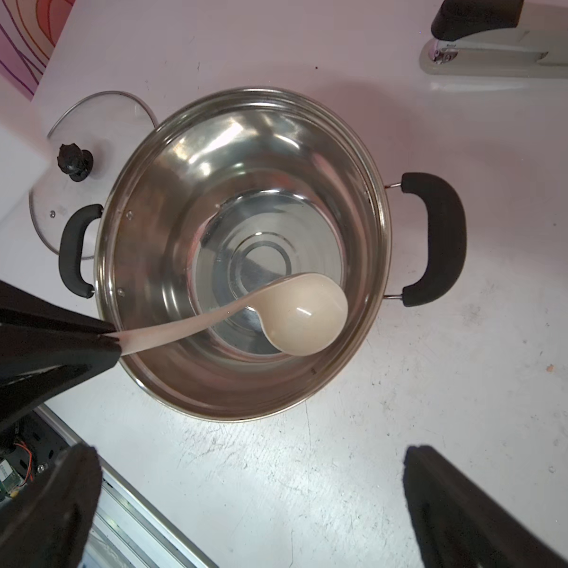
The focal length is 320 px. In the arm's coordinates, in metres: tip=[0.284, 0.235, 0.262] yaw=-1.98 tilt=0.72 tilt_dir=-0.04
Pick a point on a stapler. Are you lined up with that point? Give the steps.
Stapler: at (520, 43)
Spot straight below the gripper: (331, 384)
Gap right in the picture ~ 0.183 m
Gap up in the picture ~ 0.287 m
Picture right, in the arm's axes = (cos(yaw), sin(yaw)) = (cos(-1.98), sin(-1.98)) = (-0.398, -0.917)
Picture up, in the arm's axes = (-sin(yaw), cos(yaw)) = (0.917, -0.398)
Move = gap right * picture right + gap up * picture up = 0.183 * (-0.398, -0.917) + 0.287 * (0.917, -0.398) = (0.190, -0.282) m
New position = tip + move = (0.284, 0.235) + (0.190, -0.282) = (0.474, -0.047) m
Length of the move = sqrt(0.190**2 + (-0.282)**2) = 0.340 m
Lined up (within 0.02 m)? 0.340 >= 0.02, so no
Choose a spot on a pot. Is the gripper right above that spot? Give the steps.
Pot: at (163, 173)
Spot straight below the gripper: (331, 384)
Gap right in the picture ~ -0.158 m
Gap up in the picture ~ 0.202 m
Picture right, in the arm's axes = (cos(yaw), sin(yaw)) = (cos(-1.98), sin(-1.98)) = (-0.398, -0.917)
Picture up, in the arm's axes = (-sin(yaw), cos(yaw)) = (0.917, -0.398)
Move = gap right * picture right + gap up * picture up = -0.158 * (-0.398, -0.917) + 0.202 * (0.917, -0.398) = (0.248, 0.064) m
New position = tip + move = (0.284, 0.235) + (0.248, 0.064) = (0.532, 0.299) m
Length of the move = sqrt(0.248**2 + 0.064**2) = 0.256 m
Lined up (within 0.02 m)? 0.256 >= 0.02, so no
